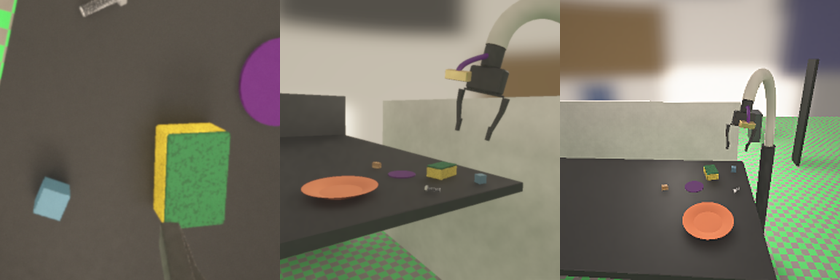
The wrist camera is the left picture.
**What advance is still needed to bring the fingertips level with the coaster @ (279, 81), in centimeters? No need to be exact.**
I'd say 19 centimeters.

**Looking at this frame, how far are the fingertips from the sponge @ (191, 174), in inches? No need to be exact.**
6 inches away.

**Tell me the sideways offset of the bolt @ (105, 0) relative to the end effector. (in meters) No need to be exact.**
Roughly 0.01 meters to the right.

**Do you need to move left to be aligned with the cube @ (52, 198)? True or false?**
true

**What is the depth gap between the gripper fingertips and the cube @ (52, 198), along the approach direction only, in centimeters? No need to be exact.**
11 centimeters.

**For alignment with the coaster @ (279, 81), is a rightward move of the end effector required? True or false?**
true

